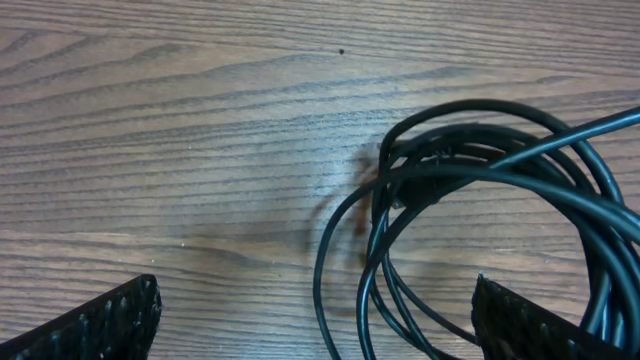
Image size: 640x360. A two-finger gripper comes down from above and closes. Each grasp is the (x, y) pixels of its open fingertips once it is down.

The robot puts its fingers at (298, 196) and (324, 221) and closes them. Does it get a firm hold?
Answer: No

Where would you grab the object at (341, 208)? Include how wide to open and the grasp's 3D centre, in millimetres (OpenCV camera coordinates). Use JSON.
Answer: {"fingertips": [[342, 186], [367, 211]], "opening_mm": 21, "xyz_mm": [20, 11, 195]}

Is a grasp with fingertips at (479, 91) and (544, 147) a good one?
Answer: Yes

